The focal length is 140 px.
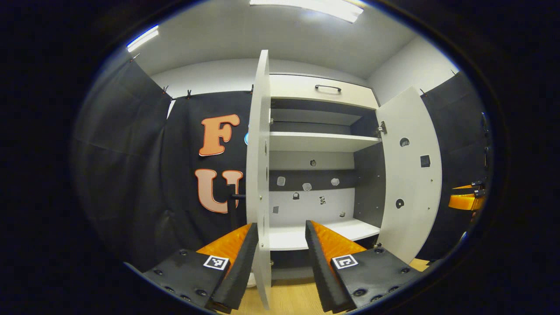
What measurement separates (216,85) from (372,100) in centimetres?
181.2

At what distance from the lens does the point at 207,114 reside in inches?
35.58

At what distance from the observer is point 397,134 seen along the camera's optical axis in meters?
0.377

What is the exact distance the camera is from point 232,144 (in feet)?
2.832

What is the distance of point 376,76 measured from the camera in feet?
4.985

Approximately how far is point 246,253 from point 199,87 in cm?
216.3

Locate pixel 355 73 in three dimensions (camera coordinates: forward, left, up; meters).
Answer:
(1.828, -1.387, 1.804)

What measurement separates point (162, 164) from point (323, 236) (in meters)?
1.027

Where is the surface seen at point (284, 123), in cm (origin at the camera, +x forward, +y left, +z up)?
(77.1, -2.5, 23.8)

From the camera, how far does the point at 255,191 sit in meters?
0.168

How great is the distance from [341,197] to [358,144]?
38.0 centimetres

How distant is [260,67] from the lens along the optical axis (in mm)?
209

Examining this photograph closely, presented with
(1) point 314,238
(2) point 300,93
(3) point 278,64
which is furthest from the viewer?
(3) point 278,64

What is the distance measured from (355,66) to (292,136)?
2.456 meters

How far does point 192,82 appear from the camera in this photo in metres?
1.488

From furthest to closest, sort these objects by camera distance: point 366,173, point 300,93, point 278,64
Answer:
point 278,64
point 366,173
point 300,93

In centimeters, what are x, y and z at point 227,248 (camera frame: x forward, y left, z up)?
(8.2, 4.0, -7.7)

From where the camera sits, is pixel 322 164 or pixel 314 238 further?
pixel 322 164

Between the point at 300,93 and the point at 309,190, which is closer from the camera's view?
the point at 300,93

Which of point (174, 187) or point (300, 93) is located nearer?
point (300, 93)

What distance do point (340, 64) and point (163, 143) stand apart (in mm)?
2756

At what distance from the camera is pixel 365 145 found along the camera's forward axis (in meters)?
0.587

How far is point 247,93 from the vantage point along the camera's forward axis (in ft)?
3.315
